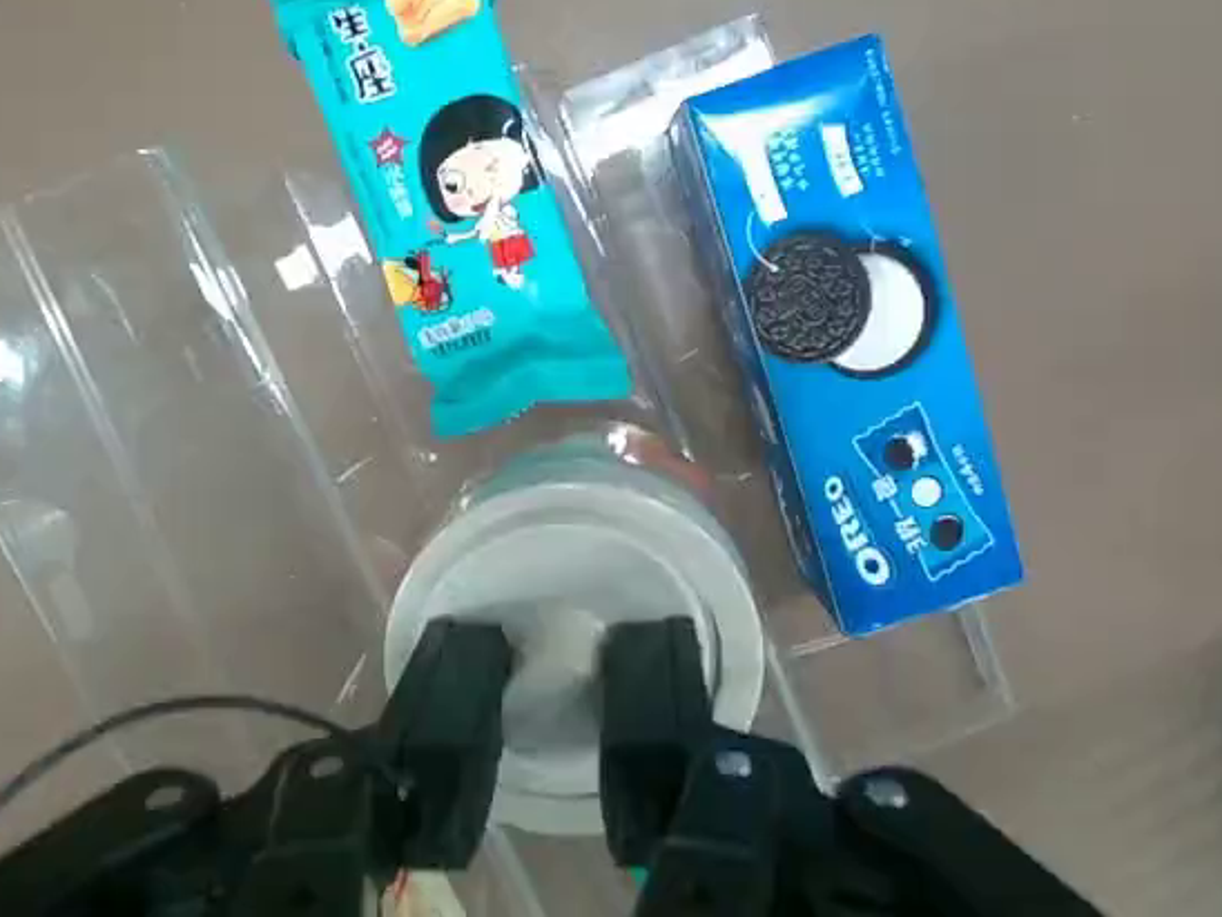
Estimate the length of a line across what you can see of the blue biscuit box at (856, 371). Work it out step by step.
Real size ≈ 17.3 cm
Edge pixels: (769, 71), (926, 611)
Size in the image = √((926 − 769)² + (611 − 71)²) = 562 px
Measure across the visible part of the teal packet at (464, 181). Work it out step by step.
Real size ≈ 4.5 cm
Edge pixels: (362, 215), (536, 158)
Size in the image = √((536 − 362)² + (215 − 158)²) = 183 px
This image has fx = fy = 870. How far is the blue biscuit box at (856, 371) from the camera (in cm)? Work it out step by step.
Distance from the camera = focal length × real size / size in the image = 870 × 17.3 / 562 = 26.8 cm
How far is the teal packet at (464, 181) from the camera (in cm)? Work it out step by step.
Distance from the camera = focal length × real size / size in the image = 870 × 4.5 / 183 = 21.4 cm
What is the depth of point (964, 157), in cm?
33.6
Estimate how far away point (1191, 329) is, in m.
0.349
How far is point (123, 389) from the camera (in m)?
0.336
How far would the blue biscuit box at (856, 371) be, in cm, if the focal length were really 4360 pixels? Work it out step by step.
Distance from the camera = focal length × real size / size in the image = 4360 × 17.3 / 562 = 134.2 cm
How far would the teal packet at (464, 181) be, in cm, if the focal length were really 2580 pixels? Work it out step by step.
Distance from the camera = focal length × real size / size in the image = 2580 × 4.5 / 183 = 63.4 cm
